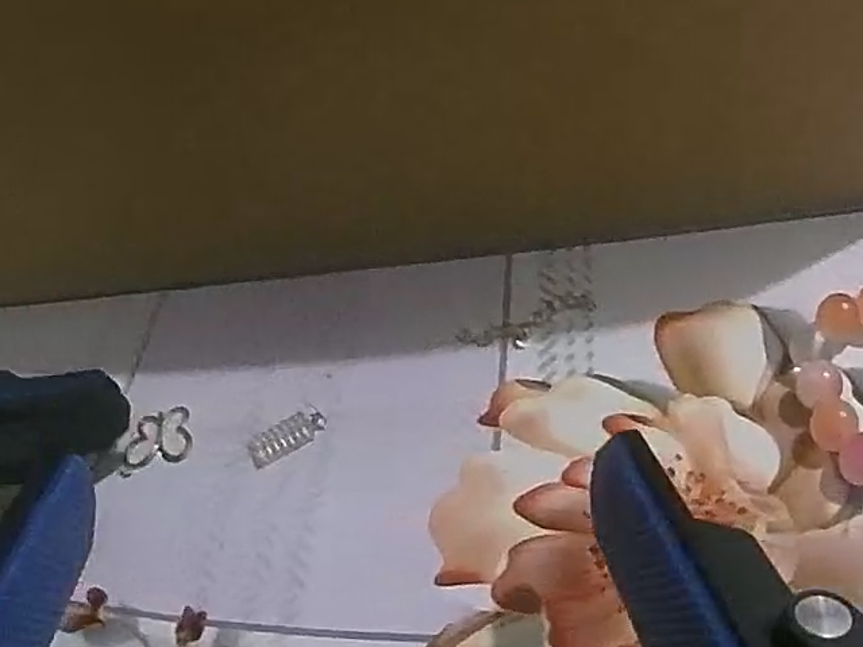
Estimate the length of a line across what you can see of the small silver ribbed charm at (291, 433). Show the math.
Actual size: about 1.9 cm
Opposite edges: (250, 456), (324, 416)
Size in the image = sqrt((324 - 250)^2 + (456 - 416)^2) = 84 px
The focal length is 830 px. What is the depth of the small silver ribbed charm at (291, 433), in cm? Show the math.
Depth = focal length * actual size / size in the image = 830 * 1.9 / 84 = 18.8 cm
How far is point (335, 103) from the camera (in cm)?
17.5
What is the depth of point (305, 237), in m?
0.21
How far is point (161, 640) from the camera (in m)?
0.15
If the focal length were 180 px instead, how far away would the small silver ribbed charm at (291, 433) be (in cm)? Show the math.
Depth = focal length * actual size / size in the image = 180 * 1.9 / 84 = 4.1 cm
